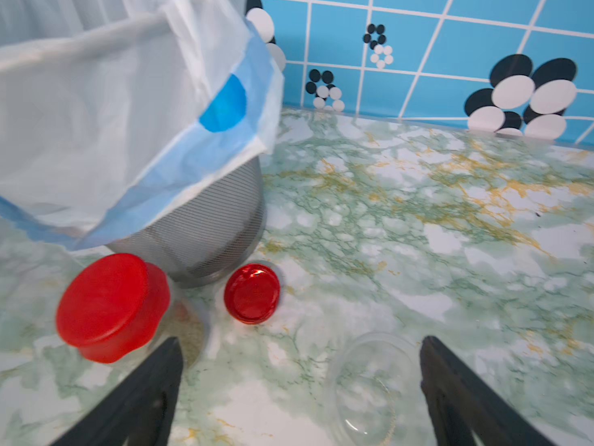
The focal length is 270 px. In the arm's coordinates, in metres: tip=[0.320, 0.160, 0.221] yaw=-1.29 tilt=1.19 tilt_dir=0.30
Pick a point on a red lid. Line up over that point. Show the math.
Red lid: pixel (252, 289)
Going straight down, the gripper lands at: (304, 418)
Error right in the image ≈ -0.059 m
Error up in the image ≈ 0.115 m
Image right, in the arm's axes = (cos(yaw), sin(yaw)) = (cos(-1.29), sin(-1.29)) = (0.277, -0.961)
Image up, in the arm's axes = (-sin(yaw), cos(yaw)) = (0.961, 0.277)
Move = error right × image right + error up × image up = -0.059 × (0.277, -0.961) + 0.115 × (0.961, 0.277) = (0.094, 0.089) m
New position = tip + move = (0.320, 0.160) + (0.094, 0.089) = (0.414, 0.249) m
Distance to move = √(0.094² + 0.089²) = 0.129 m
Already lined up (within 0.02 m)? 0.129 ≥ 0.02, so no
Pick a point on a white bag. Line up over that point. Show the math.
White bag: pixel (61, 67)
Going straight down, the gripper lands at: (304, 418)
Error right in the image ≈ -0.109 m
Error up in the image ≈ 0.100 m
Image right, in the arm's axes = (cos(yaw), sin(yaw)) = (cos(-1.29), sin(-1.29)) = (0.277, -0.961)
Image up, in the arm's axes = (-sin(yaw), cos(yaw)) = (0.961, 0.277)
Move = error right × image right + error up × image up = -0.109 × (0.277, -0.961) + 0.100 × (0.961, 0.277) = (0.066, 0.132) m
New position = tip + move = (0.320, 0.160) + (0.066, 0.132) = (0.386, 0.292) m
Distance to move = √(0.066² + 0.132²) = 0.148 m
Already lined up (within 0.02 m)? 0.148 ≥ 0.02, so no
